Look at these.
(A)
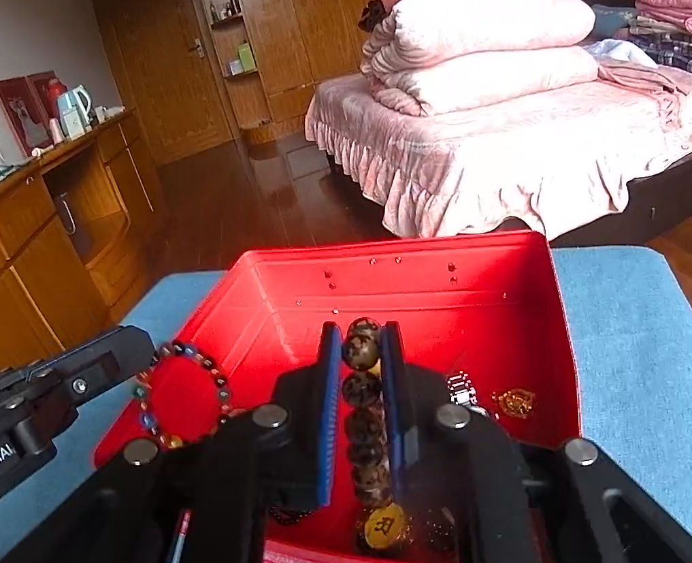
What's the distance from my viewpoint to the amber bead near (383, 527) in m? 0.19
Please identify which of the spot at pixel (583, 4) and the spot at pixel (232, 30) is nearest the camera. spot at pixel (583, 4)
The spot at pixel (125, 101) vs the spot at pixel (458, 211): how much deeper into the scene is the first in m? 2.42
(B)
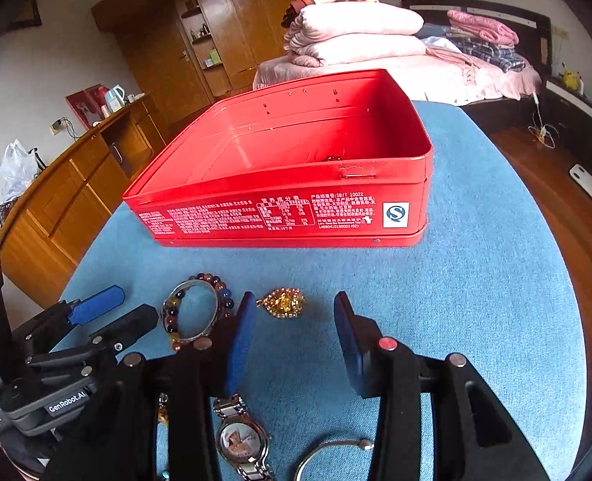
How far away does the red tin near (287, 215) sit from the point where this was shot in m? 0.15
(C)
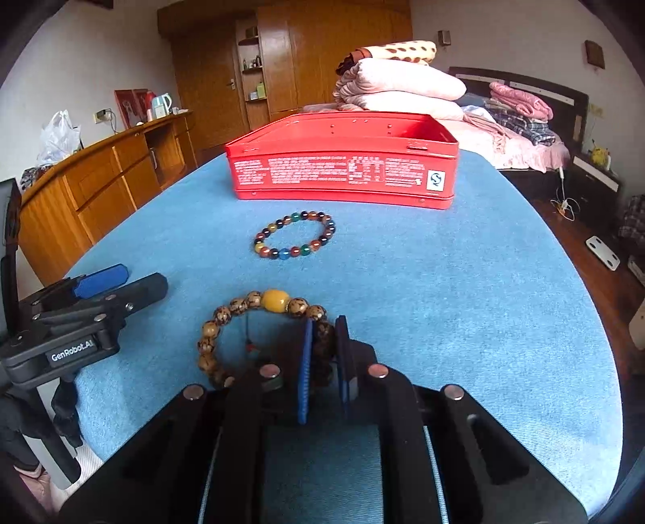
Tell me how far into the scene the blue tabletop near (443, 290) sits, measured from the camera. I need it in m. 0.14
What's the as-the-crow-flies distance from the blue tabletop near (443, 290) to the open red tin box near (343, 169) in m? 0.14
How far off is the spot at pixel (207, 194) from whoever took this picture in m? 0.31
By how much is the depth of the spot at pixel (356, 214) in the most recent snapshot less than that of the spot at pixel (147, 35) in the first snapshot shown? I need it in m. 2.76
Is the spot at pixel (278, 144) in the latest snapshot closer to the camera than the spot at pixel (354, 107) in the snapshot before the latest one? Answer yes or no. Yes.
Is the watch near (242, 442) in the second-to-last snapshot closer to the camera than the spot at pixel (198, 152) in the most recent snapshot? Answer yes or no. Yes.
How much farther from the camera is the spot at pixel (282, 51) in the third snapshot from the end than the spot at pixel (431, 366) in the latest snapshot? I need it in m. 2.80
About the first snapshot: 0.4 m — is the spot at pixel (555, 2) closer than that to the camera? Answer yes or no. No.
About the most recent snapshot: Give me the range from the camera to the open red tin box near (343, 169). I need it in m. 0.22
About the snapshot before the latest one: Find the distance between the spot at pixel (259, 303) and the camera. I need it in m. 0.15
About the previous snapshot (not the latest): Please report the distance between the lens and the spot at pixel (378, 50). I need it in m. 0.80
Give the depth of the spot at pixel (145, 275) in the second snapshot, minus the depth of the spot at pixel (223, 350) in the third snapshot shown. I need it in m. 0.08
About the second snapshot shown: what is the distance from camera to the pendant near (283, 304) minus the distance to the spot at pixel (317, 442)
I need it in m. 0.05
